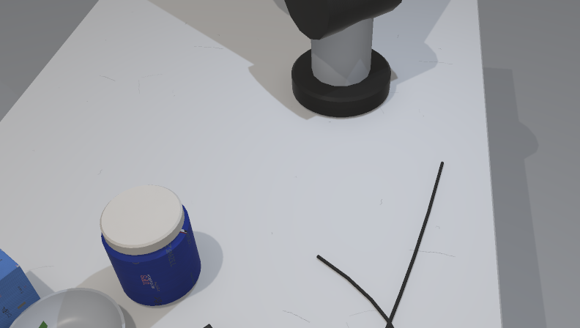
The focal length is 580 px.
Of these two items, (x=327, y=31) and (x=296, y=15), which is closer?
(x=327, y=31)

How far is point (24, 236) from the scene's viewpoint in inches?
27.41

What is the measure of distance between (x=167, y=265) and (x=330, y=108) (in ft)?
1.12

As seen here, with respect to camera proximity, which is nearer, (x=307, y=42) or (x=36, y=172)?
(x=36, y=172)

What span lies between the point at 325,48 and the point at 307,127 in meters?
0.11

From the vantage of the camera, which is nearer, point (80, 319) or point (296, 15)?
point (80, 319)

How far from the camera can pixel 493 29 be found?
8.157 feet

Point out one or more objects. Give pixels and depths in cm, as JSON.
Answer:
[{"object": "jar", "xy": [151, 244], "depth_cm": 55.0}]

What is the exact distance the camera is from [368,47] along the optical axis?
79.4 cm

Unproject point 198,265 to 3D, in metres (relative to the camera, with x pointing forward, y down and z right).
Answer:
(0.629, 0.109, -0.099)

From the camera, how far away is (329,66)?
2.620 ft

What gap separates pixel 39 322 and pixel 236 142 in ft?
1.08

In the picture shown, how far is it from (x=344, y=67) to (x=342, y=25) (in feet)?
0.26

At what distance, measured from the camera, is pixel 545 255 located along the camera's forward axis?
65.27 inches

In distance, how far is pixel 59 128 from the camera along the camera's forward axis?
83.4 cm

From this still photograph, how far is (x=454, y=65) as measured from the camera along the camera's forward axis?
89.6 cm

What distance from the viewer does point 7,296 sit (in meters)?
0.57

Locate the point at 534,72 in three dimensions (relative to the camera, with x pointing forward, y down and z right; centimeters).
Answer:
(226.4, -35.7, 95.1)
